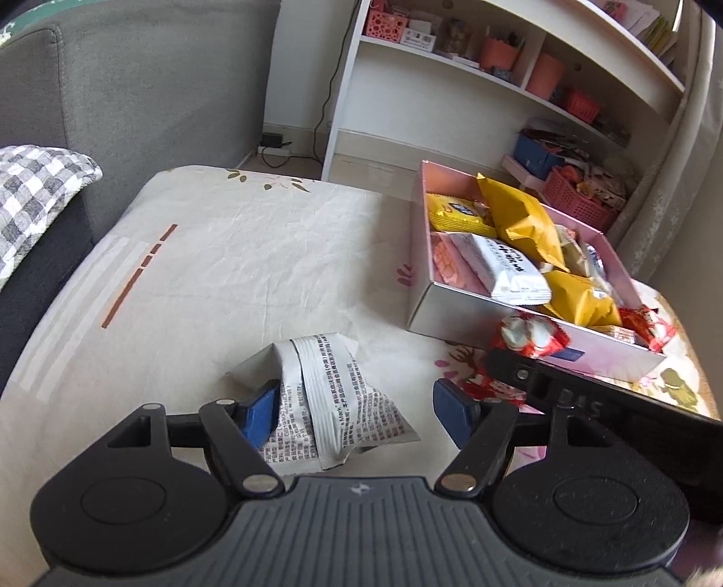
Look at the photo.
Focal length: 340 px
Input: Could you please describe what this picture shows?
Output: A gripper with black and blue fingers is around a packet covered in printed text on a cream patterned cloth, with an open box of colourful packets to the right and shelves in the background.
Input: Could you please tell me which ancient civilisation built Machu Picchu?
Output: The Inca civilisation
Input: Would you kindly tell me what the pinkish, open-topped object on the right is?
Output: It is a box filled with wrapped packets.
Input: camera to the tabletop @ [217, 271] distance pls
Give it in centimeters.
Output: 21.5 centimetres.
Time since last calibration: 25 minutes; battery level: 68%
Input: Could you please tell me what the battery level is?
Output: 68%
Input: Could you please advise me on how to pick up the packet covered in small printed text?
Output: Grip it gently by its sides so that the wrapper doesn't tear and the contents aren't crushed.
